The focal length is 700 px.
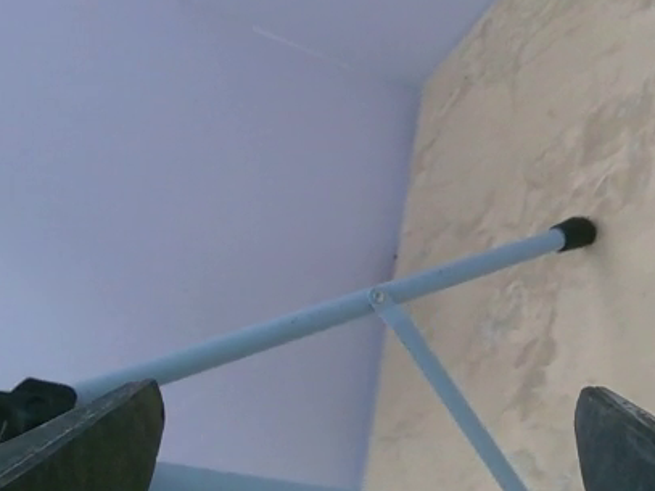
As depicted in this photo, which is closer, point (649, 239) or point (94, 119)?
point (649, 239)

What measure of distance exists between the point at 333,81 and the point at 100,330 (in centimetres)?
37.9

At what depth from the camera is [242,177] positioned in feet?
2.45

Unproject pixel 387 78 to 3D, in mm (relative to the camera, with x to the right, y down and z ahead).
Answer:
(73, -199, 838)

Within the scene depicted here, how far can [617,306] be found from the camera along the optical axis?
373 millimetres

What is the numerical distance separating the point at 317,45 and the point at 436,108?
0.538ft

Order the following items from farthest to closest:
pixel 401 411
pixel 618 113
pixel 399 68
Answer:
1. pixel 399 68
2. pixel 401 411
3. pixel 618 113

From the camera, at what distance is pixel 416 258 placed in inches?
27.39

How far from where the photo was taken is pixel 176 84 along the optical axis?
0.76 metres

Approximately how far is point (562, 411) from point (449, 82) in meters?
0.44

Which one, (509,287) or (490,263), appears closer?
(490,263)

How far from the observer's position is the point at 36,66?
0.72m

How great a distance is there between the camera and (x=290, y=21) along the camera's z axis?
791 millimetres

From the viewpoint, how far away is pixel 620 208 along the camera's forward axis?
395mm

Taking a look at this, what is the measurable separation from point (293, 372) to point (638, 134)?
419 millimetres

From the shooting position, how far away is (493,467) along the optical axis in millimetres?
331

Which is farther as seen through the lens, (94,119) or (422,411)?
(94,119)

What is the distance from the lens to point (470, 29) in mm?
718

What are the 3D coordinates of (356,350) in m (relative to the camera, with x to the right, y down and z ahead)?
(0.032, 0.110, 0.724)

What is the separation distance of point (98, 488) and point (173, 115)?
0.66 m

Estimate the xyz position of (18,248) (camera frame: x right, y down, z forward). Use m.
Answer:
(-0.278, 0.004, 0.662)

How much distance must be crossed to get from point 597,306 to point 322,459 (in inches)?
14.73

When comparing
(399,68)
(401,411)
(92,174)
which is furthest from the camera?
(399,68)
